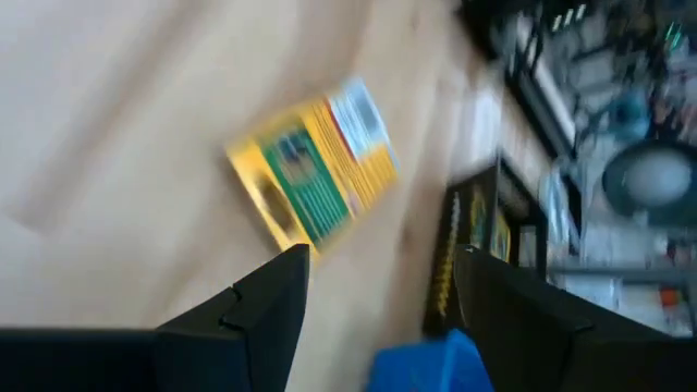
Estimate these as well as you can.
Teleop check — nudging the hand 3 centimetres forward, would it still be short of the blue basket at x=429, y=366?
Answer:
yes
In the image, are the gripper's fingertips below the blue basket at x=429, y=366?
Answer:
No.
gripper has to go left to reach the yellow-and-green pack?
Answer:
yes
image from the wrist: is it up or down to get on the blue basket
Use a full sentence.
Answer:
For pointing at the blue basket, the required shift in the wrist image is down.
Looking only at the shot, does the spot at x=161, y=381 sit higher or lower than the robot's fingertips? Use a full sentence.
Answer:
The spot at x=161, y=381 is lower in the shot.
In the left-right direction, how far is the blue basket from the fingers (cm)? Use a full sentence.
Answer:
To be in line with the blue basket, the fingertips should slide 3.1 centimetres to the right.
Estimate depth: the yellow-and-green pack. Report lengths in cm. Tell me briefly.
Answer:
The depth of the yellow-and-green pack is 19.8 centimetres.
